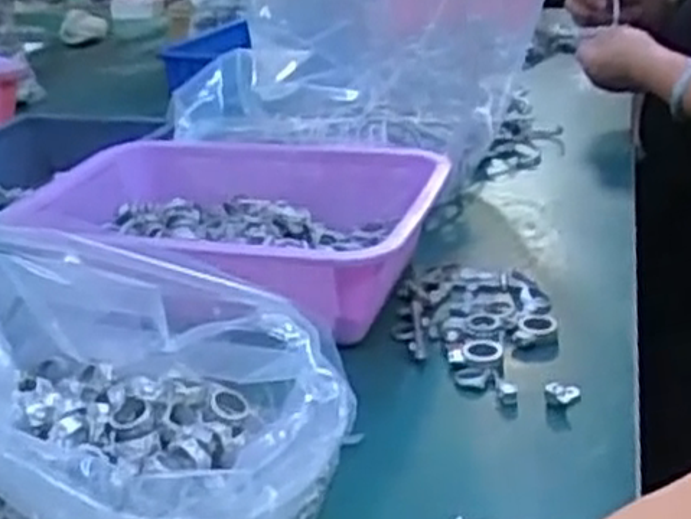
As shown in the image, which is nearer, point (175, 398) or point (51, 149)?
point (175, 398)

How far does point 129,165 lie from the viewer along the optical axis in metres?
0.822

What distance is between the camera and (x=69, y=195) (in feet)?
2.536

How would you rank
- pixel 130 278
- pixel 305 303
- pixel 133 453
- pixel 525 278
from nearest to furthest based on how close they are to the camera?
pixel 133 453
pixel 130 278
pixel 305 303
pixel 525 278

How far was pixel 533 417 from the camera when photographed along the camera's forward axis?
0.584 meters

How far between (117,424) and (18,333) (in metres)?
0.132

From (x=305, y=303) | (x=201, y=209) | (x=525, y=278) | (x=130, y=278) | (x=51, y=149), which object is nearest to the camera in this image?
(x=130, y=278)

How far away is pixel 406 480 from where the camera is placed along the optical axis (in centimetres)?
54.4

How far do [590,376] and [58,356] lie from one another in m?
0.312

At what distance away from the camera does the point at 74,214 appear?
0.768 metres

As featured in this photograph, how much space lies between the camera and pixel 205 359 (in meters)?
0.525

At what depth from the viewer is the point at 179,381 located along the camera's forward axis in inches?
20.90

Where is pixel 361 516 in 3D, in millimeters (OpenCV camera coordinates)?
(8, 130, 519)

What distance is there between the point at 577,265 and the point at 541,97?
0.412 metres

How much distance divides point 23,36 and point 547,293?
112.9cm

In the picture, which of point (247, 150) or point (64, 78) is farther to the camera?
point (64, 78)

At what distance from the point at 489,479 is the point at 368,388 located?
0.352 feet

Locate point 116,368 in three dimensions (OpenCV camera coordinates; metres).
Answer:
(-0.123, 0.058, 0.540)

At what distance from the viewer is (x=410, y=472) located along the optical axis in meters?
0.551

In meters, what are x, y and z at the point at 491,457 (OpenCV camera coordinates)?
(0.079, 0.108, 0.558)

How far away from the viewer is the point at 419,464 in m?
0.557

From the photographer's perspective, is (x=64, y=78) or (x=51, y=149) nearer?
(x=51, y=149)

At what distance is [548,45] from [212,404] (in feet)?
3.069
